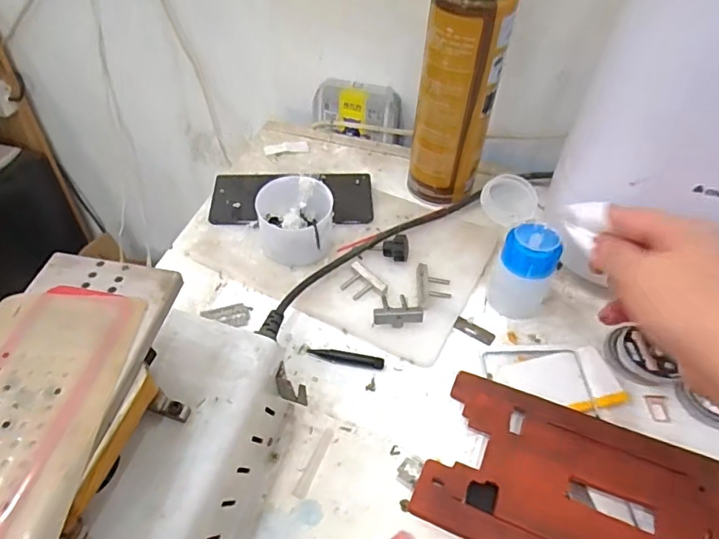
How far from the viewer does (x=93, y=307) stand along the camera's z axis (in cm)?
25.0

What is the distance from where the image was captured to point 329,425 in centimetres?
37.4

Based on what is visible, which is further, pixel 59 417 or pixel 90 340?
pixel 90 340

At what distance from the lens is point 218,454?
0.904 ft

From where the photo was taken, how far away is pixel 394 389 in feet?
1.30

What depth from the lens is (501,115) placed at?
1.829ft

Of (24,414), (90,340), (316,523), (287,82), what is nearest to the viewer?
(24,414)

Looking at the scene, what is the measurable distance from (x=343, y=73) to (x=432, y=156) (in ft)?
0.55

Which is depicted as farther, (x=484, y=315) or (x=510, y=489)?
(x=484, y=315)

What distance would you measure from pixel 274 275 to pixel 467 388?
18.5 centimetres

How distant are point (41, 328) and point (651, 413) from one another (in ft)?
1.29

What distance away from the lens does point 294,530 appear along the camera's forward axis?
1.081ft

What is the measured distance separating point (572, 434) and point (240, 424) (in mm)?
222

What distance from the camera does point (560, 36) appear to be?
0.49 metres

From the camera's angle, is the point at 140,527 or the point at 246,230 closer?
the point at 140,527

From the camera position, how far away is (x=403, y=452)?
366mm

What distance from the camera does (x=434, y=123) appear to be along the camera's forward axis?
0.48m

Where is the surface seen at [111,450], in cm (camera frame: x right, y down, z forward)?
(-10.5, 7.7, 21.8)

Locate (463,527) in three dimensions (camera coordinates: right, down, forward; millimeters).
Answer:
(62, 155, 328)

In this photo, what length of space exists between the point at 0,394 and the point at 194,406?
0.323ft

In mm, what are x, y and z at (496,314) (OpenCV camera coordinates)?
(112, 37, 450)

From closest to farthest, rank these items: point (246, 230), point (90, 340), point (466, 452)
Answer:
1. point (90, 340)
2. point (466, 452)
3. point (246, 230)

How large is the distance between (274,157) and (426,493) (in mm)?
379
